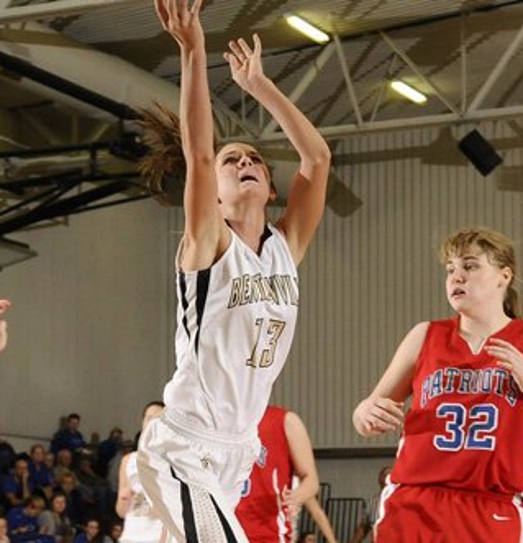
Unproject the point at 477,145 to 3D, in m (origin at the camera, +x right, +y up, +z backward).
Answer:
(2.81, 1.63, -20.08)

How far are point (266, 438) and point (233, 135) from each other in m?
14.1

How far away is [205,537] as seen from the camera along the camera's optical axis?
14.8ft

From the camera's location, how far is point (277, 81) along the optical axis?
835 inches

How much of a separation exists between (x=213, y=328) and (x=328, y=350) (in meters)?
19.2

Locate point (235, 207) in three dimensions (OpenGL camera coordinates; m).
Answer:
(-0.08, 0.19, -4.67)

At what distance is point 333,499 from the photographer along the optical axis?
23551 millimetres

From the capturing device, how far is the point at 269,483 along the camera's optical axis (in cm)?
727

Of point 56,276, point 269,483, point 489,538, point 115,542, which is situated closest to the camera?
point 489,538

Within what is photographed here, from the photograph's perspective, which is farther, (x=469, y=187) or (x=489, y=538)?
(x=469, y=187)

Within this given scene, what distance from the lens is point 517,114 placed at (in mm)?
19081

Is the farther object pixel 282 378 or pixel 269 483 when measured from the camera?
pixel 282 378

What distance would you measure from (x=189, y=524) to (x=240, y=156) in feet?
3.69

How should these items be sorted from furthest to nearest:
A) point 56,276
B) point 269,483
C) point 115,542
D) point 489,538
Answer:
point 56,276
point 115,542
point 269,483
point 489,538

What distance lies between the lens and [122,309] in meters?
23.0

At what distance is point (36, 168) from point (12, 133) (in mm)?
792

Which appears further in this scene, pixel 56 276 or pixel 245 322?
pixel 56 276

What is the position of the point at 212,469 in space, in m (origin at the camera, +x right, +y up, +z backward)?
(-0.15, -0.60, -4.63)

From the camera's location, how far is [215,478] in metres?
4.63

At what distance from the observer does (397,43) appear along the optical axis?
20.2 metres

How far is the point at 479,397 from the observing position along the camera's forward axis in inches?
177

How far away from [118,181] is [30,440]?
399cm

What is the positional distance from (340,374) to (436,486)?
1914 cm
